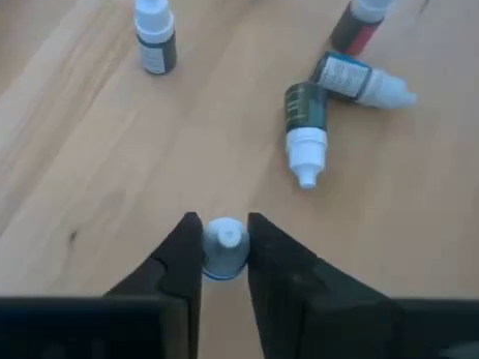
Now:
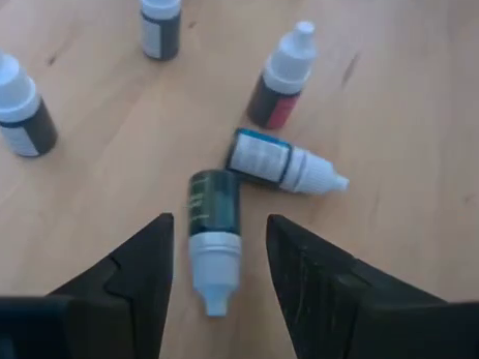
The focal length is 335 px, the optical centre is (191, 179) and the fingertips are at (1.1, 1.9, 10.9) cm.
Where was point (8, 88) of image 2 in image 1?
[157, 16]
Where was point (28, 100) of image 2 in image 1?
[168, 27]
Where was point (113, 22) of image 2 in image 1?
out of view
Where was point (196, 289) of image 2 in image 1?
[291, 168]
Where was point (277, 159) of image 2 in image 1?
[358, 80]
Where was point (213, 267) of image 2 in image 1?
[305, 151]
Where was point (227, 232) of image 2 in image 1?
[317, 128]
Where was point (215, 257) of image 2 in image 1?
[307, 145]
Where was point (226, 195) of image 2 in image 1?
[317, 101]
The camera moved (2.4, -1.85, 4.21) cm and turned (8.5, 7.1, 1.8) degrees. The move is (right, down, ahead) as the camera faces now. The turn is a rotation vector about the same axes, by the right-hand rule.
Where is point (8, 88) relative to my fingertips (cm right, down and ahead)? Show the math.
Match in image 1: (157, 16)
Lens distortion: small
Corrected for the turn = (157, 16) rotated by (-8.5, -7.1, -1.8) degrees = (113, 73)
Disparity in x = 113 - 8 = 105 px
Pixels from centre = 113 - 191 = -78 px
Depth = (focal length * move right - pixels from centre * move ahead) / disparity = (335 * 2.4 - (-78) * 4.21) / 105 = (804 - (-328.38)) / 105 = 1132.38 / 105 = 10.8 cm
Right of the camera = (x - centre x) * depth / focal length = (8 - 191) * 10.8 / 335 = -5.9 cm
Down from the camera = (y - centre y) * depth / focal length = (88 - 179) * 10.8 / 335 = -2.9 cm
From the fingertips = (right, down, depth) - fingertips = (-5.9, -2.9, 10.8) - (1.1, 1.9, 10.9) = (-7.0, -4.8, -0.1) cm
Between the fingers? no
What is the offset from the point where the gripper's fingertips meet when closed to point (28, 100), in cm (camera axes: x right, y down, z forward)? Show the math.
Match in image 1: (168, 27)
Lens distortion: small
Corrected for the turn = (168, 27) rotated by (-8.5, -7.1, -1.8) degrees = (124, 83)
Disparity in x = 124 - 28 = 96 px
Pixels from centre = 124 - 191 = -67 px
Depth = (focal length * move right - pixels from centre * move ahead) / disparity = (335 * 2.4 - (-67) * 4.21) / 96 = (804 - (-282.07)) / 96 = 1086.07 / 96 = 11.3 cm
Right of the camera = (x - centre x) * depth / focal length = (28 - 191) * 11.3 / 335 = -5.5 cm
Down from the camera = (y - centre y) * depth / focal length = (100 - 179) * 11.3 / 335 = -2.7 cm
From the fingertips = (right, down, depth) - fingertips = (-5.5, -2.7, 11.3) - (1.1, 1.9, 10.9) = (-6.6, -4.6, 0.4) cm
Between the fingers? no
